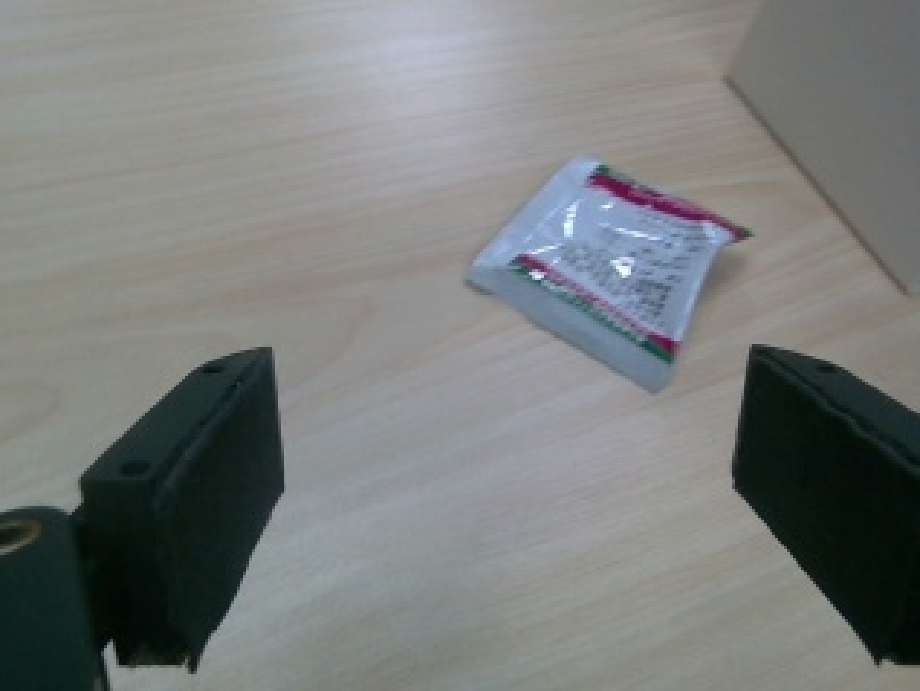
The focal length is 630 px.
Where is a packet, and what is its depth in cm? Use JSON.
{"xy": [597, 264], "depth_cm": 20.4}
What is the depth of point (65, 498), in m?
0.16
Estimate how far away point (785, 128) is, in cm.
25.2
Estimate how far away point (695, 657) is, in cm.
15.6
